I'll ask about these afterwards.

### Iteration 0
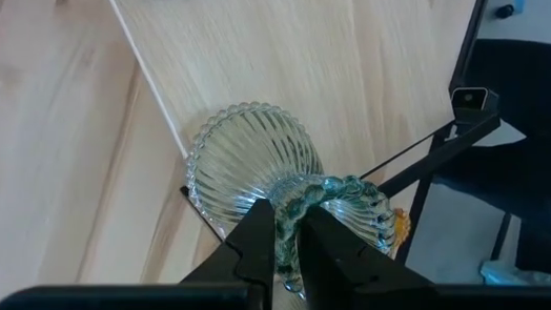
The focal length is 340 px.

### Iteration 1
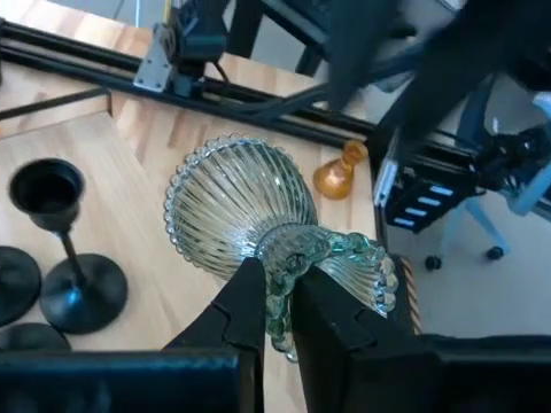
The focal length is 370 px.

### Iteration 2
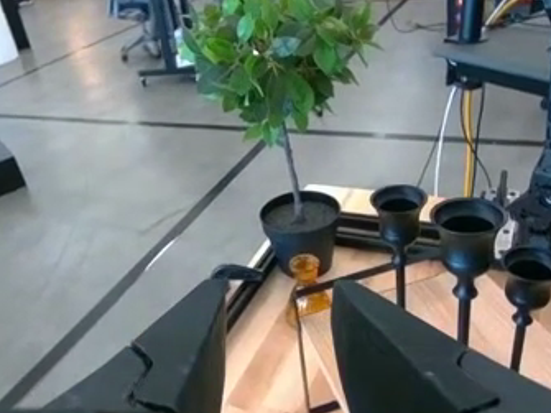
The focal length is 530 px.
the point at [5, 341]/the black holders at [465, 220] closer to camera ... the black holders at [465, 220]
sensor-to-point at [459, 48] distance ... 126.9 centimetres
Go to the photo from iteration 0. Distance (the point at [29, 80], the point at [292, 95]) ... 21.8 centimetres
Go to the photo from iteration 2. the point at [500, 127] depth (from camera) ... 320.5 centimetres
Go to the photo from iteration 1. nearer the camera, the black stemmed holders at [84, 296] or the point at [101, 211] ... the black stemmed holders at [84, 296]
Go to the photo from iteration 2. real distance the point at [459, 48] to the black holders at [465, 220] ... 112.9 centimetres
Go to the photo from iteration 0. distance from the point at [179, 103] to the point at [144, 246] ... 19.9 centimetres
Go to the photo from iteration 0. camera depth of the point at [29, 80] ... 26.2 centimetres
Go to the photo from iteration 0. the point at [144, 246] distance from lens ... 32.0 centimetres
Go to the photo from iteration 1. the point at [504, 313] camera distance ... 173.2 centimetres
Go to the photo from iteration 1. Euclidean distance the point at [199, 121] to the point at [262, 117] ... 11.4 centimetres
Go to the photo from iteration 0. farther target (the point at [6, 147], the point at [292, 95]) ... the point at [6, 147]
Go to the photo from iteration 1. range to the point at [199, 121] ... 63.4 centimetres
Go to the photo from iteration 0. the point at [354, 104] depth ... 22.7 centimetres
